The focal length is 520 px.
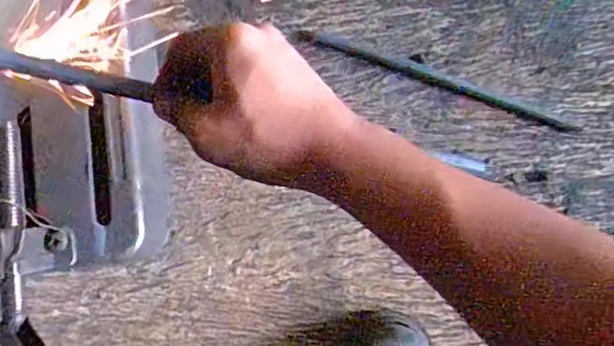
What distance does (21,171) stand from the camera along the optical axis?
1.349 feet

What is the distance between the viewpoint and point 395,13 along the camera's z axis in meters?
0.52

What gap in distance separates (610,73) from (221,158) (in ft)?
1.47

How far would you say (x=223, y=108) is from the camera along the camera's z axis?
0.26 m

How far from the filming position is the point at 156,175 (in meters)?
0.50

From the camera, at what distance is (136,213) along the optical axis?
1.430 ft

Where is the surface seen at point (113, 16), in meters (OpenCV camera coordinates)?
(-0.163, -0.132, 0.436)

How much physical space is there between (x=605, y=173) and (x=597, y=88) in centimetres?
8.7

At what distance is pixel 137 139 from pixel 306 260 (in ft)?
0.63

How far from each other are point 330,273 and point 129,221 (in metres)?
0.19

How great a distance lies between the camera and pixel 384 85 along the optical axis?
0.52 m

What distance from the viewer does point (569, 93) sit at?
20.43 inches

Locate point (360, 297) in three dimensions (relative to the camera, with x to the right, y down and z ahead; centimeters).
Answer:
(5.2, 12.1, 50.1)

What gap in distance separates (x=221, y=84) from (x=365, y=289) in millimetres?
305

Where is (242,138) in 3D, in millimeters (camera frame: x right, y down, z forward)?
(-32, -17, 250)

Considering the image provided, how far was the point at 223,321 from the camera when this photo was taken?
1.621 ft

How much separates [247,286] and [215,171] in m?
0.12

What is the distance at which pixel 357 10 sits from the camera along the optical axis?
0.52 metres
